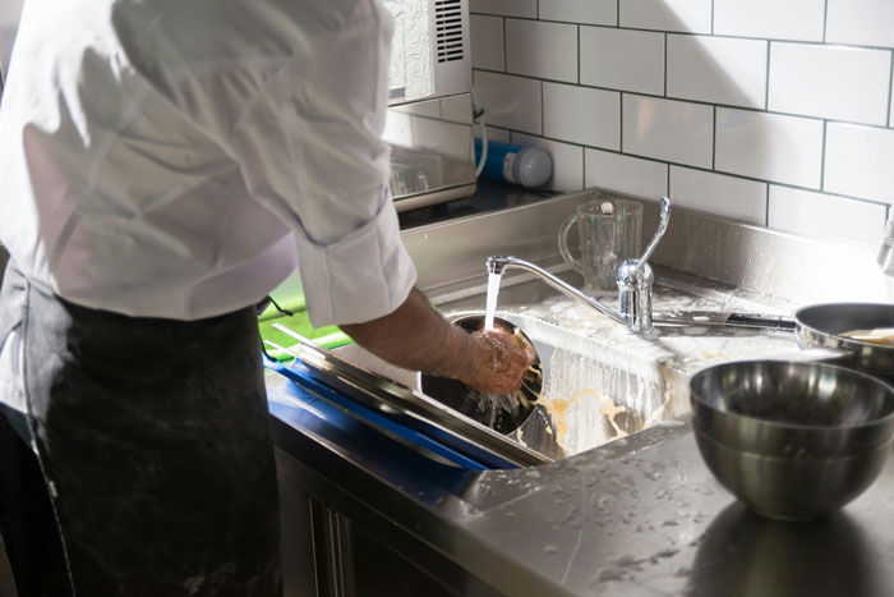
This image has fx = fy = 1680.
Next: overall length of the stainless steel sink near <576, 387>. No need to be exact. Say it as you would aloud. forty-eight centimetres
How distant is the stainless steel sink near <576, 387> from the white plastic bottle near <516, 164>? No need to be exact. Say it as you would aloud. fifty-one centimetres
